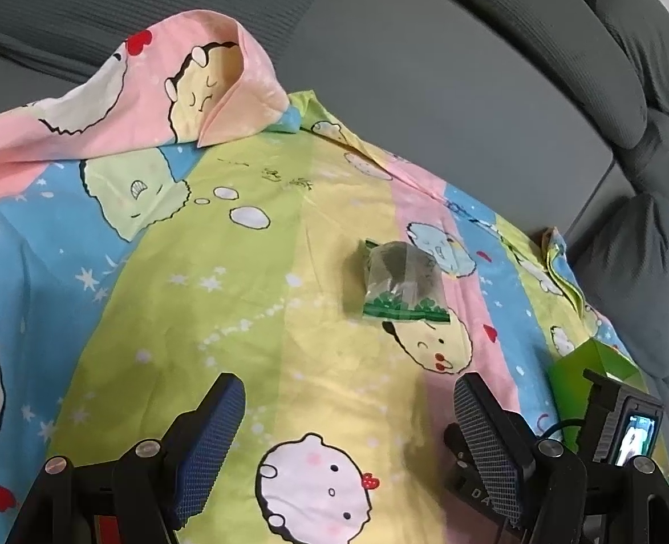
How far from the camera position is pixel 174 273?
22.8 cm

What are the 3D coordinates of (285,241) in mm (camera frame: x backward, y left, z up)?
(-304, 43, 26)

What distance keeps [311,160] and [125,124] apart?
9.69 inches

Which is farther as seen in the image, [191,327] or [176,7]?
[176,7]

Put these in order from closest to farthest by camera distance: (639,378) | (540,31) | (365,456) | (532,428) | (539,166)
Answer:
1. (365,456)
2. (532,428)
3. (639,378)
4. (540,31)
5. (539,166)

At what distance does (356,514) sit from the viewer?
0.169 meters

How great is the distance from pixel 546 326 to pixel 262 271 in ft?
1.353

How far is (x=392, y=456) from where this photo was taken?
20.7cm

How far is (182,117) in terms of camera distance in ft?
1.040

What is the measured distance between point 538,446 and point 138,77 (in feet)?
1.175

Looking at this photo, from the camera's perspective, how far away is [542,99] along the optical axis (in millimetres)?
526

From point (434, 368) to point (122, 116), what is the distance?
1.148 ft

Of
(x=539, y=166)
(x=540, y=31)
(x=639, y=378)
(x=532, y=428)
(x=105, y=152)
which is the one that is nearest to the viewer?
(x=105, y=152)

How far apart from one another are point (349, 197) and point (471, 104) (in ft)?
1.077

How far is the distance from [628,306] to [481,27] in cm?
64.8

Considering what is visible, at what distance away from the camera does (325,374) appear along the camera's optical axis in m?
0.230

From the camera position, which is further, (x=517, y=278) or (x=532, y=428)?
(x=517, y=278)

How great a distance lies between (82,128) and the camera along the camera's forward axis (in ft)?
0.644

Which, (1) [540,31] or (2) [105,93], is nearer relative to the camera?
(2) [105,93]

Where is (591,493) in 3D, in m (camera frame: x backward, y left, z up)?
(-0.055, -0.062, -0.053)

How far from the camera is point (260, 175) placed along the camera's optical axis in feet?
1.186

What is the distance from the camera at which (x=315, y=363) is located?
233 mm

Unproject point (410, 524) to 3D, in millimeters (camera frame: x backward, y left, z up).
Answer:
(-176, -46, -158)
